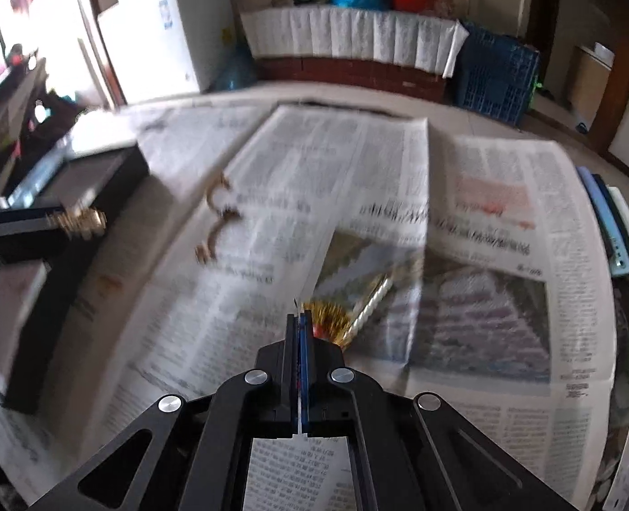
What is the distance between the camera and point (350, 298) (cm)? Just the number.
17.3
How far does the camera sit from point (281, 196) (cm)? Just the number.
22.7
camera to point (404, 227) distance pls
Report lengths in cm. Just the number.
20.3
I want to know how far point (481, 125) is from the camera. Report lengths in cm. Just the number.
113.7
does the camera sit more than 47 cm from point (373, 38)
Yep
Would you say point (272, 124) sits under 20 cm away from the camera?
Nope
